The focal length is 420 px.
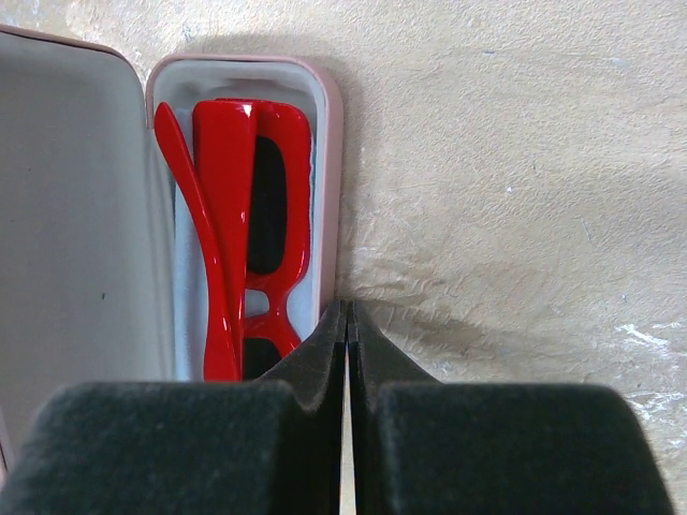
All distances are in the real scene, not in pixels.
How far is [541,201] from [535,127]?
2.1 centimetres

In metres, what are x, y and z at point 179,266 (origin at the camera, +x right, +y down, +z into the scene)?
(-0.058, 0.001, 0.143)

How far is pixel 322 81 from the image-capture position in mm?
125

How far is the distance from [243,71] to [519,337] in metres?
0.121

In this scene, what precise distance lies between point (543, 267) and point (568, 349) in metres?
0.027

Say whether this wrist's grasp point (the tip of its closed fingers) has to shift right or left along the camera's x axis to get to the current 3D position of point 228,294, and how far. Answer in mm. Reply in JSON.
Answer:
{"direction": "left", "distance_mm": 39}

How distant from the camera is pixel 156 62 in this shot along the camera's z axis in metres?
0.154

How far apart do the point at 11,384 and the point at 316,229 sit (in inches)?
3.64

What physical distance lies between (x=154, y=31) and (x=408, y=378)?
0.497ft

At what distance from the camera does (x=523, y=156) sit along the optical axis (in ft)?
0.391

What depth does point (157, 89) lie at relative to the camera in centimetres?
13.4

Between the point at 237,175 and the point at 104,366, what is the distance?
0.074 meters

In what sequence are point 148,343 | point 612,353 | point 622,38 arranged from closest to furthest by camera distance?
point 622,38 → point 612,353 → point 148,343

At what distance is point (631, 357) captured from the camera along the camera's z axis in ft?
0.405

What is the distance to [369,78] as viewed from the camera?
0.421 ft

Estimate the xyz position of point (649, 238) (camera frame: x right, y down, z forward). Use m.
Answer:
(0.082, -0.007, 0.113)

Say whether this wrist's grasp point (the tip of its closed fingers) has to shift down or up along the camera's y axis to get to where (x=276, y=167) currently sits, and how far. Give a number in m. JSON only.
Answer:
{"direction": "up", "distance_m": 0.046}

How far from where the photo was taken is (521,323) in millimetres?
133

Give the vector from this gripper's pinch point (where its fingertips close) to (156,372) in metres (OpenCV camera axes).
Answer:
(-0.070, 0.024, 0.003)

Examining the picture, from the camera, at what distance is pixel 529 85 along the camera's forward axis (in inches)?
4.48

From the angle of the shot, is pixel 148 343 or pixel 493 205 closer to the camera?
pixel 493 205

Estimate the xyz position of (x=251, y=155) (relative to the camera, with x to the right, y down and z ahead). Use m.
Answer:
(-0.030, -0.033, 0.128)

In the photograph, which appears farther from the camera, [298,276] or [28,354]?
[298,276]

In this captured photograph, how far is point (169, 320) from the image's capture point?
0.151 m

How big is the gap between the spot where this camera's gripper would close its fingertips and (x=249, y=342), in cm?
3.8

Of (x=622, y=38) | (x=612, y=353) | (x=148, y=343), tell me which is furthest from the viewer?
(x=148, y=343)
